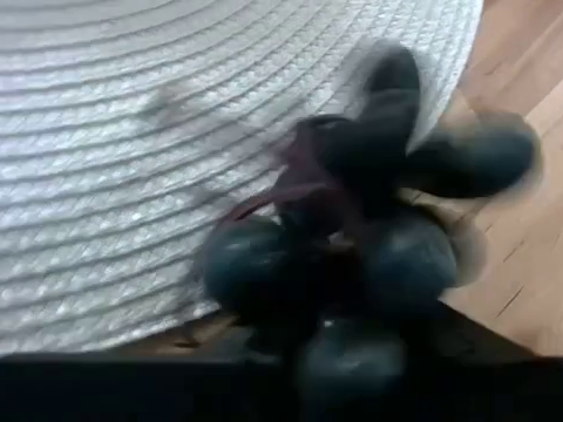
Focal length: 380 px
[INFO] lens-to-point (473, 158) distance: 0.079m
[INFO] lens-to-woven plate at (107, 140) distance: 0.098m
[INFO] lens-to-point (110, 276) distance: 0.093m
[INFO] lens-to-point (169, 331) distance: 0.095m
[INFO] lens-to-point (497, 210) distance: 0.135m
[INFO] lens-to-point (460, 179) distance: 0.081m
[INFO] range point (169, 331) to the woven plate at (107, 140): 0.050m
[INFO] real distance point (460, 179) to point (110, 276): 0.084m
